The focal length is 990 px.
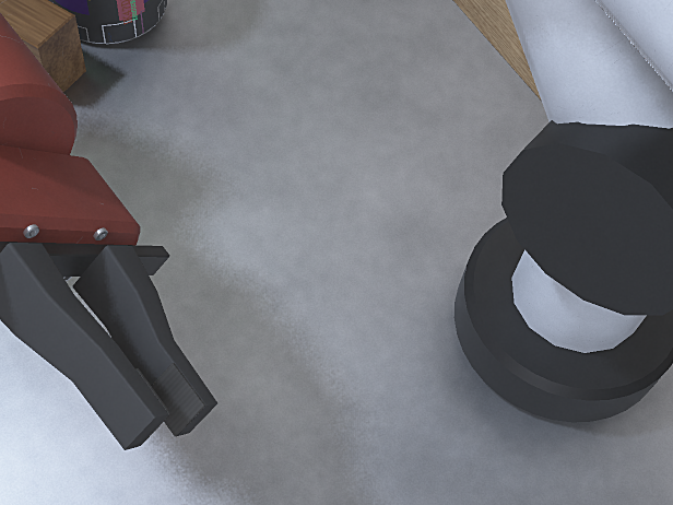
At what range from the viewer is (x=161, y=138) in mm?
570

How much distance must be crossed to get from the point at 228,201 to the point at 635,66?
0.26 meters

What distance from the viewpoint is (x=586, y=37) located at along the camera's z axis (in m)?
0.35

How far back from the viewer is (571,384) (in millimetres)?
471

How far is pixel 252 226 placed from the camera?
0.54 meters

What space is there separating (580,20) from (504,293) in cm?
18.1

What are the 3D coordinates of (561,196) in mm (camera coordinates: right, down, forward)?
(86, -22, 384)

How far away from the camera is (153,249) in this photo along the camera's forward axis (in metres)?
0.37

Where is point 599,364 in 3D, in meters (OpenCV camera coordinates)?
(0.125, 0.053, 0.478)

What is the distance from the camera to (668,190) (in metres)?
0.35

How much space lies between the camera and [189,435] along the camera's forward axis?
1.568ft

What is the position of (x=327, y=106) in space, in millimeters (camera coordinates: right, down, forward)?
(-6, -87, 593)

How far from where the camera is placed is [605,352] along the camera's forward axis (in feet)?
1.58

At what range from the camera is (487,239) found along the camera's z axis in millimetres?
510
